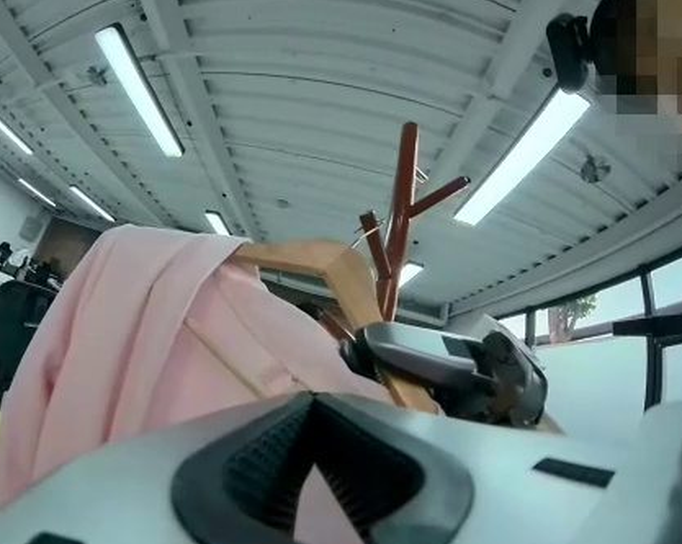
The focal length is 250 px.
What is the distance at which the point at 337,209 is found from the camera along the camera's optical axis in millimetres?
2809

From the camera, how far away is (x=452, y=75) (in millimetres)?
1193

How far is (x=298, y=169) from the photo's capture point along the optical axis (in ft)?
7.567

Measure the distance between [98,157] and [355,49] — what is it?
334.3 cm

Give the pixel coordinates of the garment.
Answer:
(323, 517)

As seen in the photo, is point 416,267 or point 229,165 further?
point 416,267

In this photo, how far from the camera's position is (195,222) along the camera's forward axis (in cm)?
391.5

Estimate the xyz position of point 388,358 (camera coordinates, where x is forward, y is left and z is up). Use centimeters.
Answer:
(15.9, -3.2, -5.8)

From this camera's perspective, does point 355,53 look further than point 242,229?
No

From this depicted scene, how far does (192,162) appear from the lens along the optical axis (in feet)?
7.800

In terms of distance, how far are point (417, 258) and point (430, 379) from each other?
348.3 centimetres

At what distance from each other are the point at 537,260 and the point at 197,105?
155.06 inches

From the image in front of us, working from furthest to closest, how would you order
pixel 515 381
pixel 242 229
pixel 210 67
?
pixel 242 229 > pixel 210 67 > pixel 515 381

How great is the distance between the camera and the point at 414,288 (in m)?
4.400

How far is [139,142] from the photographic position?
213.3 centimetres

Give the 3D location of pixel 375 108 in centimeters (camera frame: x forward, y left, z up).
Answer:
(154.7, -25.8, 113.9)

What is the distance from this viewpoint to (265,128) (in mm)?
1874

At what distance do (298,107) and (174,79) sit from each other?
3.095 ft
